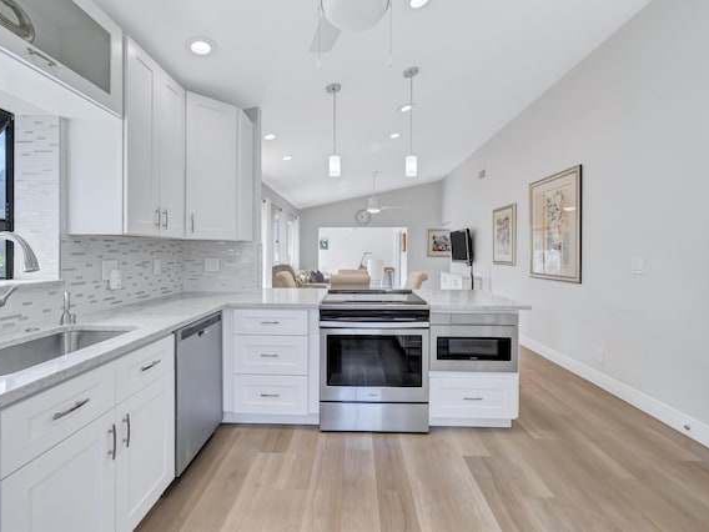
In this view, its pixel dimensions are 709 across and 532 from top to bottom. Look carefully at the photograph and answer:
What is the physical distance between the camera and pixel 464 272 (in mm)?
7526

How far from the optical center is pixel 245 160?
2.90m

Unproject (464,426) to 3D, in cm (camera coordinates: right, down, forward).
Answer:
(73, 107, 251)

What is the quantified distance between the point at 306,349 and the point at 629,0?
3.40 metres

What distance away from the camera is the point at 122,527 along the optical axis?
1.34m

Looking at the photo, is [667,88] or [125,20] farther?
[667,88]

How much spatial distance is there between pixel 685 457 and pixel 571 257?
6.37ft

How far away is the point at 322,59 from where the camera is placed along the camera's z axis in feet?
8.99

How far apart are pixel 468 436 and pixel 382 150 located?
4481mm

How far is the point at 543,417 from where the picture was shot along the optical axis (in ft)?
8.85

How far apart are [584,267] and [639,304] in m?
0.70

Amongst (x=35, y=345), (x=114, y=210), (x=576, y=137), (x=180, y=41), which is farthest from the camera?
(x=576, y=137)

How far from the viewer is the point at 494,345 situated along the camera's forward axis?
241 centimetres

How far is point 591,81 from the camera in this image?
11.3ft

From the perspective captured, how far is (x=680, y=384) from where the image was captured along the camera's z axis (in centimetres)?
253

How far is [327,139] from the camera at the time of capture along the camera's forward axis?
4706mm

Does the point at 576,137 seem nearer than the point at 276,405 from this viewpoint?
No

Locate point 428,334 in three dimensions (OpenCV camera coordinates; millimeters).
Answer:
(468, 432, 2385)

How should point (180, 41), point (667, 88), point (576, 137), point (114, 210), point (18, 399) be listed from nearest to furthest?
point (18, 399) → point (114, 210) → point (180, 41) → point (667, 88) → point (576, 137)

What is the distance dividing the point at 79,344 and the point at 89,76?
3.89ft

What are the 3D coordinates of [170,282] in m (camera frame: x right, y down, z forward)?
(-1.42, 0.13, 2.82)

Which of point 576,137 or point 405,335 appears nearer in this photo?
point 405,335

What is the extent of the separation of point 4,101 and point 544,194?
14.7ft
